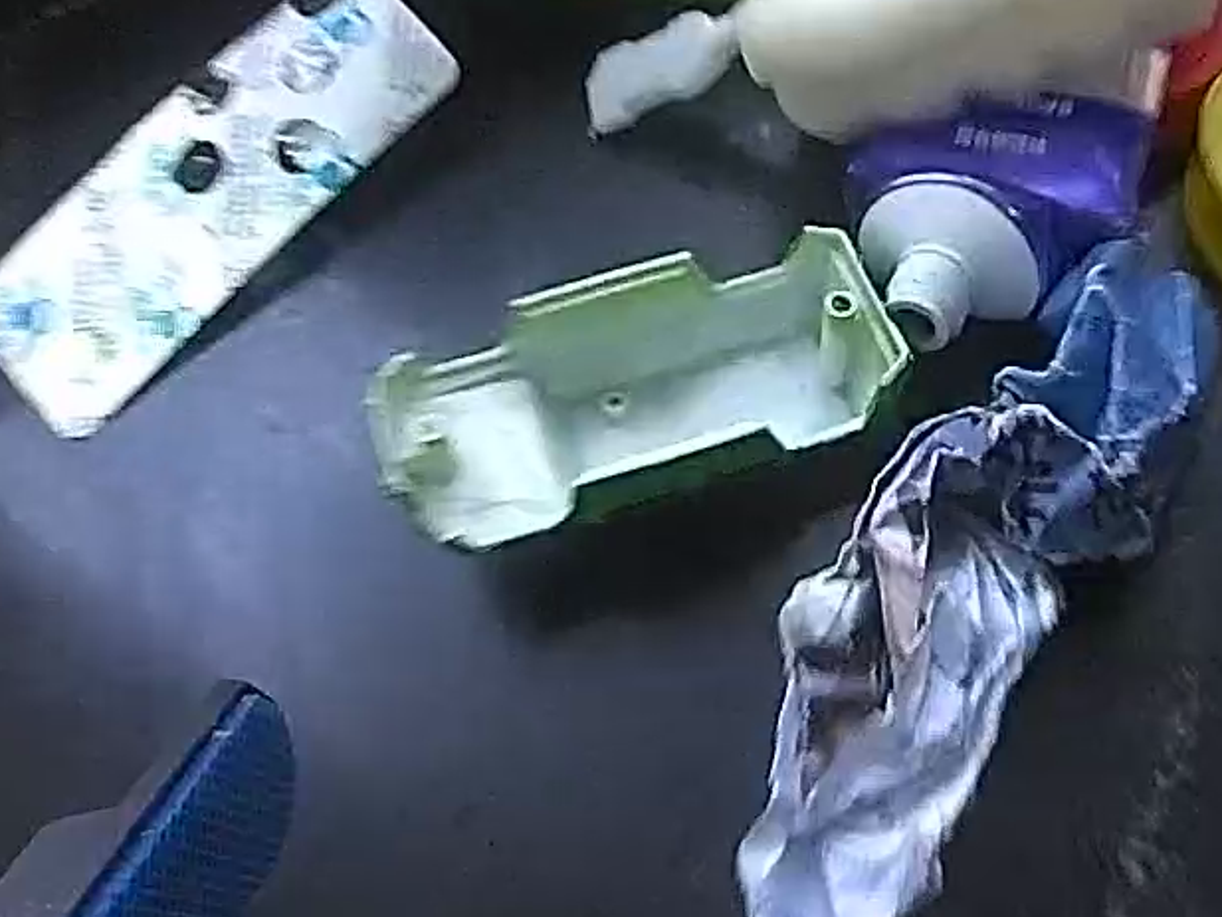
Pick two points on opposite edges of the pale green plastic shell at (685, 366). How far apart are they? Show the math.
Physical size ≈ 8.1 cm
Opposite edges: (377, 464), (885, 304)
Size in the image = √((885 - 377)² + (464 - 304)²) = 533 px
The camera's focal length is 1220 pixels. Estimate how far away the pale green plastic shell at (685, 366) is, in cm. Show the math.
Depth = focal length · physical size / size in the image = 1220 · 8.1 / 533 = 18.5 cm
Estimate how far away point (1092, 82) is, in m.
0.190
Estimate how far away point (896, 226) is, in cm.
19.1
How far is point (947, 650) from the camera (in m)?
0.157
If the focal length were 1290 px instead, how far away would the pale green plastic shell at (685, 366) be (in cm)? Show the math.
Depth = focal length · physical size / size in the image = 1290 · 8.1 / 533 = 19.6 cm
